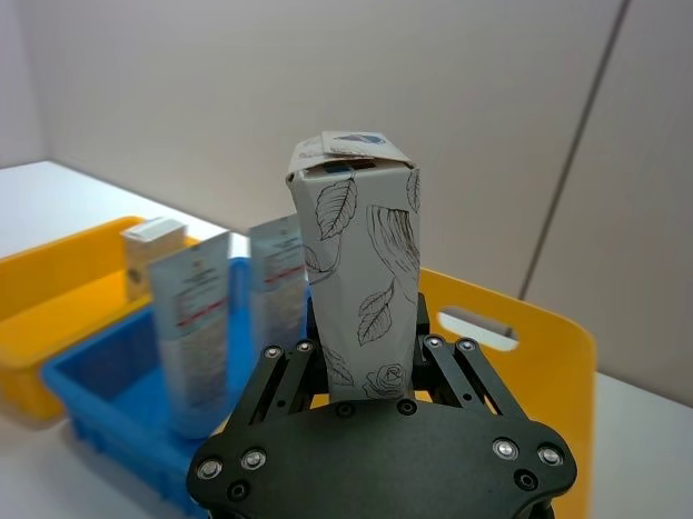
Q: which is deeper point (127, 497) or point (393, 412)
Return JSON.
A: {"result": "point (127, 497)"}
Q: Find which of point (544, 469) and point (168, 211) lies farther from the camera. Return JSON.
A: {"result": "point (168, 211)"}
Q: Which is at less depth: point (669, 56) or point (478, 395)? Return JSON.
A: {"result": "point (478, 395)"}
